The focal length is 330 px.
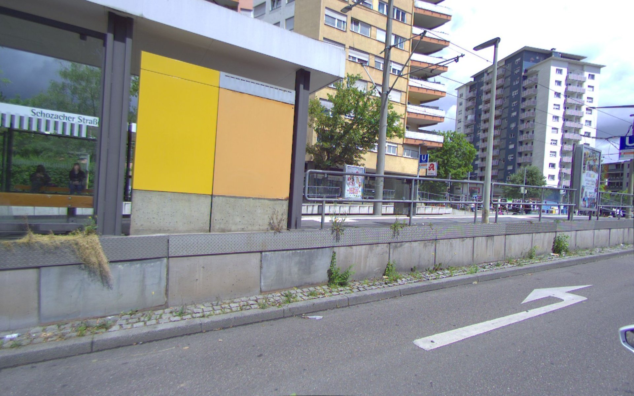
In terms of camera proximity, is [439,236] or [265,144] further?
[439,236]

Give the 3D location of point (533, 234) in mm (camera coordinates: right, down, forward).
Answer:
(5500, 851, 8372)

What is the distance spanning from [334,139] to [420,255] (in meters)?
21.7

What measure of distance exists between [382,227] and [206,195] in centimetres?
299

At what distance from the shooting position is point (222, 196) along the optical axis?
4337mm

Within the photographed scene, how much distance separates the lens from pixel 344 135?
26264 mm

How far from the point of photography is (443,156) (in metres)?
44.1

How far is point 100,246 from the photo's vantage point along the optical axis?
360 cm

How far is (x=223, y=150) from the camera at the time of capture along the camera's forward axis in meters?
4.31

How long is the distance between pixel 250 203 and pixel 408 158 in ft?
112

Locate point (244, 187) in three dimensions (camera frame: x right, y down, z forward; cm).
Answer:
(-103, -17, 447)

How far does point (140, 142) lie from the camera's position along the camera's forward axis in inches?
150

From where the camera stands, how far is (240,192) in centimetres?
443

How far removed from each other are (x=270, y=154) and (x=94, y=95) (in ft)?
6.96

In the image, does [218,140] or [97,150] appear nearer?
[97,150]

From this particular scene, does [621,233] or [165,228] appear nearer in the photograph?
[165,228]

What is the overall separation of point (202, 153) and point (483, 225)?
6.04m

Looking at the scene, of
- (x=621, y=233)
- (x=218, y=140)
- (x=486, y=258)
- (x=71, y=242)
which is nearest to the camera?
(x=71, y=242)

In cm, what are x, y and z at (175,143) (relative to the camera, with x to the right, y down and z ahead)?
(-177, -67, 399)

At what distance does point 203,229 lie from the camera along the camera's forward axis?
164 inches

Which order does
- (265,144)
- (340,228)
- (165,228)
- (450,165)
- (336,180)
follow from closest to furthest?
(165,228) < (265,144) < (340,228) < (336,180) < (450,165)

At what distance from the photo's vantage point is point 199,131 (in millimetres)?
4131

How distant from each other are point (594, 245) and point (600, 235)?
0.83 m
